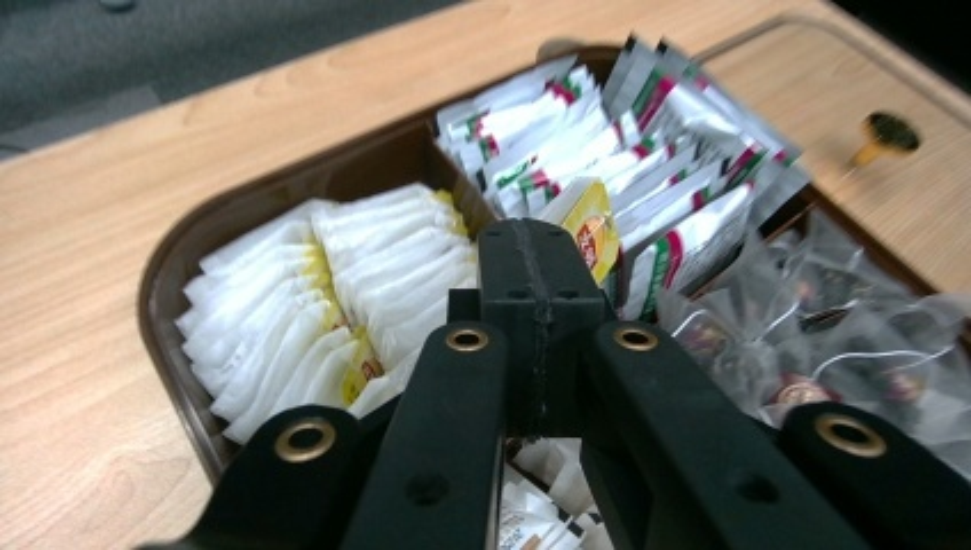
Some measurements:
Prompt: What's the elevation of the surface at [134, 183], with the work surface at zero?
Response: 0.0 centimetres

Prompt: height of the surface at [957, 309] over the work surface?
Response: 7.3 centimetres

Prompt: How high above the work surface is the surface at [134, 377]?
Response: 0.0 centimetres

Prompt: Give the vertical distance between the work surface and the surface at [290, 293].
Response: 4.0 centimetres

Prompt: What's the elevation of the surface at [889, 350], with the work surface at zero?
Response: 6.4 centimetres

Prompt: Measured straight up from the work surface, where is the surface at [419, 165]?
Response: 3.9 centimetres

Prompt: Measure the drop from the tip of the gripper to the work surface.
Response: 11.6 centimetres

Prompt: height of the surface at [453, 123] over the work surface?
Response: 5.8 centimetres

